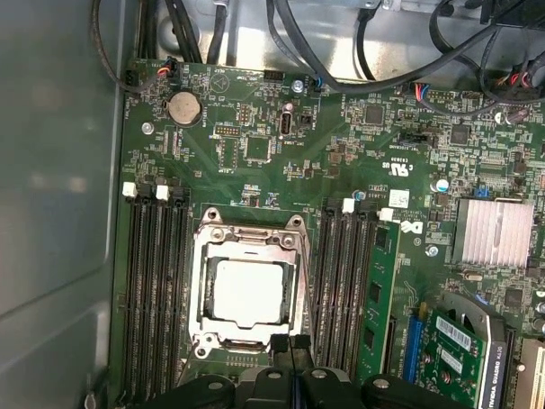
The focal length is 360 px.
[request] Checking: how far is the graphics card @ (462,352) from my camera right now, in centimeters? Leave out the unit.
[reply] 18.5
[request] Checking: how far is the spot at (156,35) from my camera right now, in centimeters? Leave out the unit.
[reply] 24.3
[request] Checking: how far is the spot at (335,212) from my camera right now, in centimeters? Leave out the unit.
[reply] 22.6
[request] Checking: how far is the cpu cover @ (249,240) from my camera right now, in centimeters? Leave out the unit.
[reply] 23.1
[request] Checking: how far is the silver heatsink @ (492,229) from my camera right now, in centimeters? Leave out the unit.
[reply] 22.9
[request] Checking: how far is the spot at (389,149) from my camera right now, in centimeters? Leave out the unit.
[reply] 23.6
